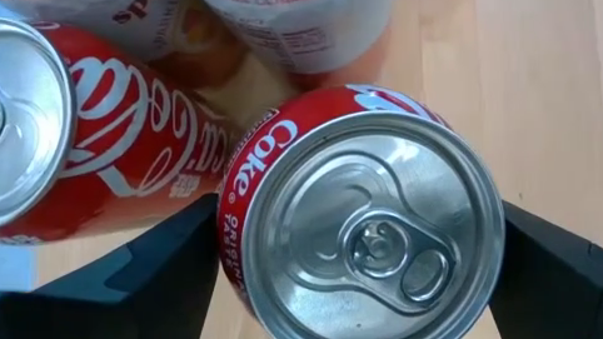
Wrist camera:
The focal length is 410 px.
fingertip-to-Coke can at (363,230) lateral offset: Right by 3 mm
